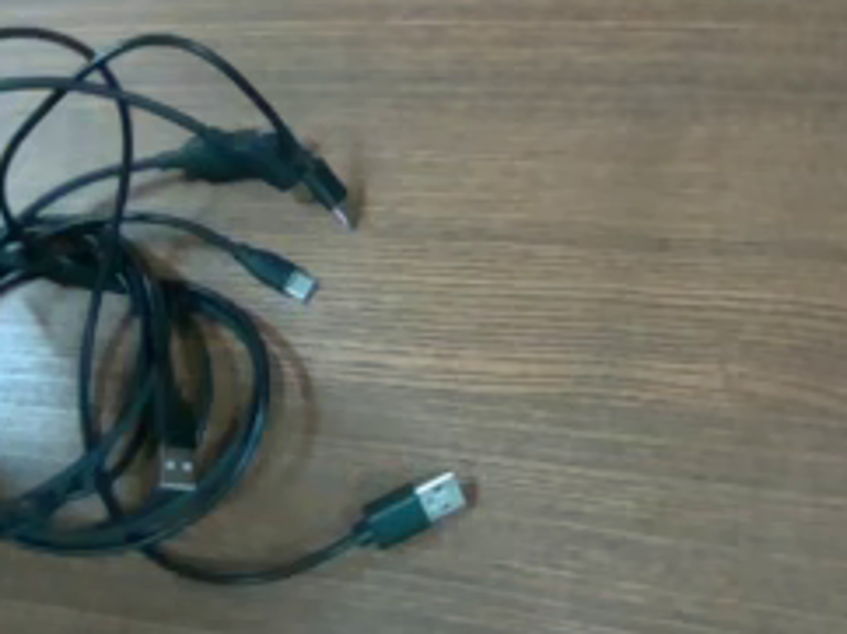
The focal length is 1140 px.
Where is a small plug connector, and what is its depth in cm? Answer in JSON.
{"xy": [414, 509], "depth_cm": 34.2}
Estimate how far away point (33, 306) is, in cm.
40.4
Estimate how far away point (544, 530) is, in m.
0.335
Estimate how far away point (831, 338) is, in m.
0.339
